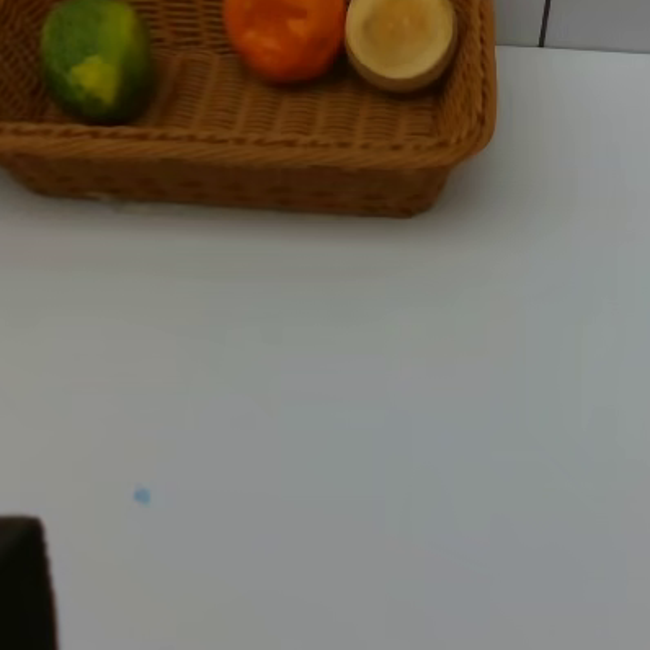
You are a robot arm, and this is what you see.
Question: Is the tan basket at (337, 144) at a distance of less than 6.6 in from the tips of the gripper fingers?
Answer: no

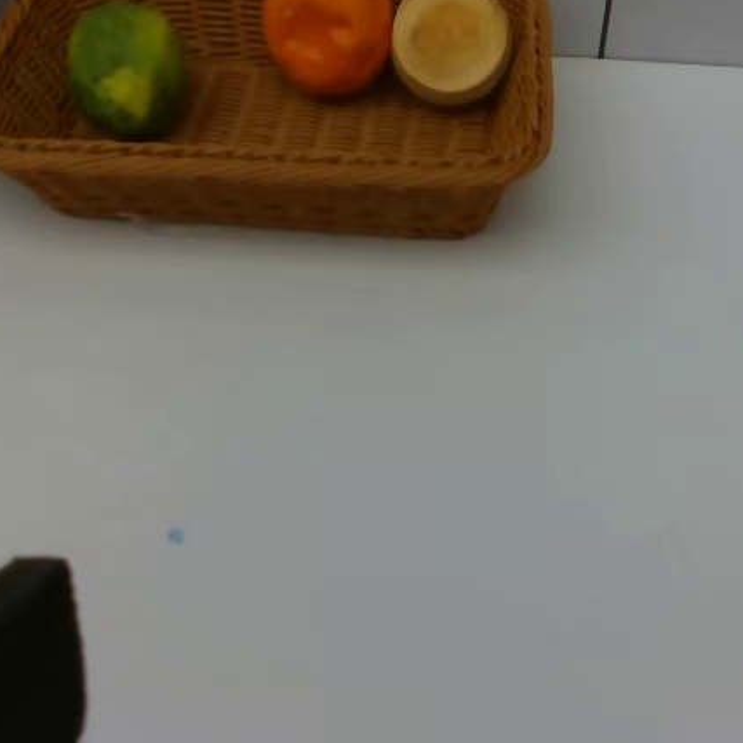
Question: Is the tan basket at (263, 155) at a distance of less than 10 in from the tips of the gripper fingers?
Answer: no

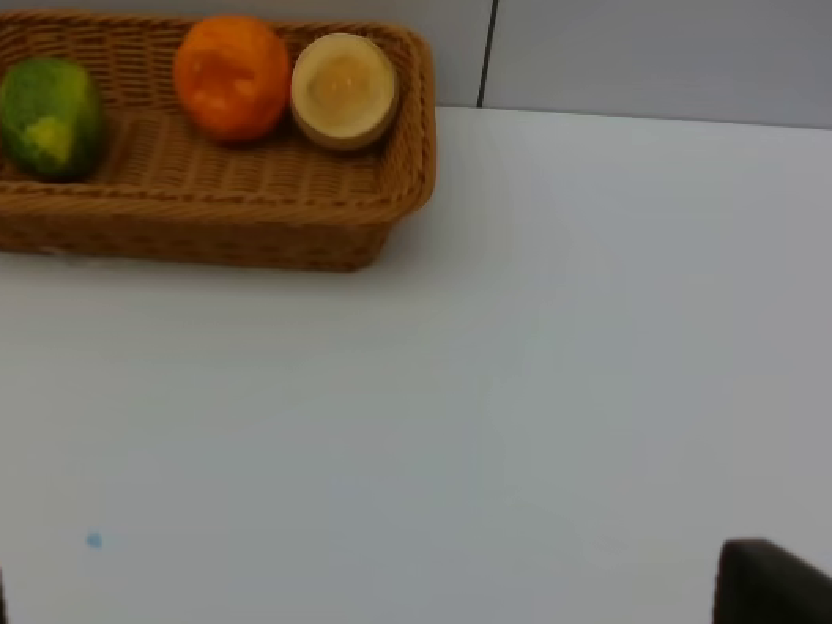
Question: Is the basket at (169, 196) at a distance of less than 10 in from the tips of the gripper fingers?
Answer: no

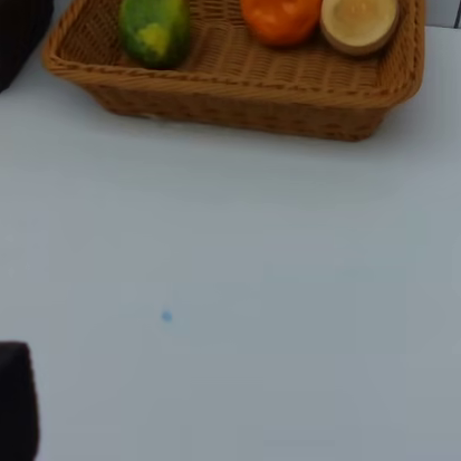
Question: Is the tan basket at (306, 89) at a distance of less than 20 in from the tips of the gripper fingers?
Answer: yes

